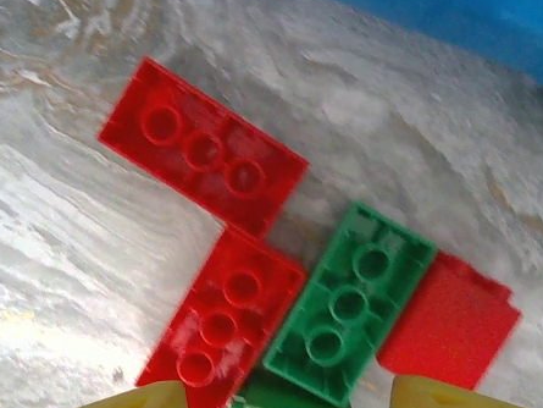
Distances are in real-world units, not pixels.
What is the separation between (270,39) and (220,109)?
40mm

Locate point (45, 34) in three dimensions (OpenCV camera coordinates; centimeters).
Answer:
(-8.3, -6.2, 17.9)

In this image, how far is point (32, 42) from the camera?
0.179 meters

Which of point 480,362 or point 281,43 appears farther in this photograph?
point 281,43

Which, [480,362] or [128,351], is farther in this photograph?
[128,351]

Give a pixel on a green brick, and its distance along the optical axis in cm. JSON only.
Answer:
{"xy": [350, 301], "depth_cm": 16.2}

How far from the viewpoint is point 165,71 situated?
6.08 inches

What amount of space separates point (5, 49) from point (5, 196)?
0.054 metres

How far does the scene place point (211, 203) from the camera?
161 millimetres

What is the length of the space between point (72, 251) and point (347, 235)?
0.342 feet

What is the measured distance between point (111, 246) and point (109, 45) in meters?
0.074

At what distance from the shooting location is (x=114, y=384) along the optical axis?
18.5cm

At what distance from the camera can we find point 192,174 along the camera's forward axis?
161 millimetres

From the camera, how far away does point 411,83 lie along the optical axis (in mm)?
176

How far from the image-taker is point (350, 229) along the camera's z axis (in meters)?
0.161

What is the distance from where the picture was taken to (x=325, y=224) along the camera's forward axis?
179 mm

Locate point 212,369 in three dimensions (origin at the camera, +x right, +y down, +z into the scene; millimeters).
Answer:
(-20, 57, 161)
